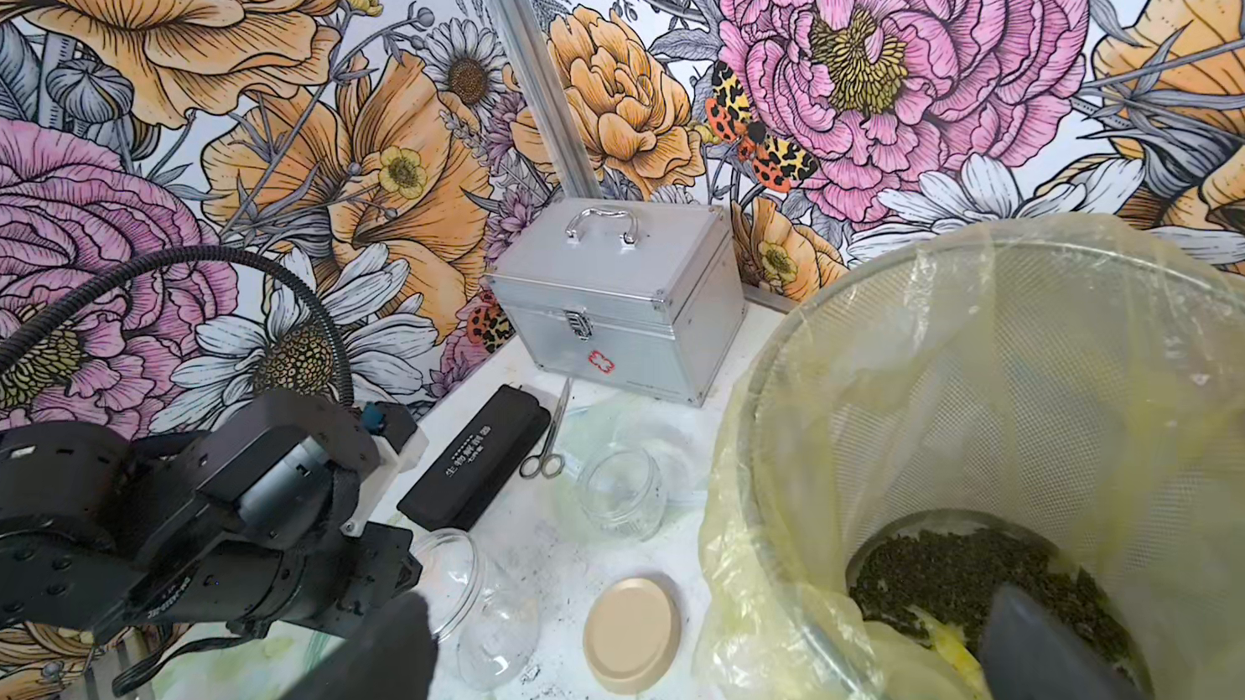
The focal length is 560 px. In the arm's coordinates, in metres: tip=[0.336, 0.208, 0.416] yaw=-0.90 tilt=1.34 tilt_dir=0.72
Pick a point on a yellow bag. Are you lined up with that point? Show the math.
Yellow bag: at (744, 637)
Where the gripper would land, going straight down: below the picture
Offset right in the picture ≈ -0.017 m
Offset up in the picture ≈ 0.046 m
Picture right, in the arm's axes = (cos(yaw), sin(yaw)) = (cos(-0.90), sin(-0.90)) = (0.622, -0.783)
Picture up, in the arm's axes = (-sin(yaw), cos(yaw)) = (0.783, 0.622)
Move = offset right × picture right + offset up × picture up = -0.017 × (0.622, -0.783) + 0.046 × (0.783, 0.622) = (0.025, 0.042) m
Target = tip + move = (0.336, 0.208) + (0.025, 0.042) = (0.361, 0.250) m
Distance to move = √(0.025² + 0.042²) = 0.049 m
Lined up (within 0.02 m)? 0.049 ≥ 0.02, so no
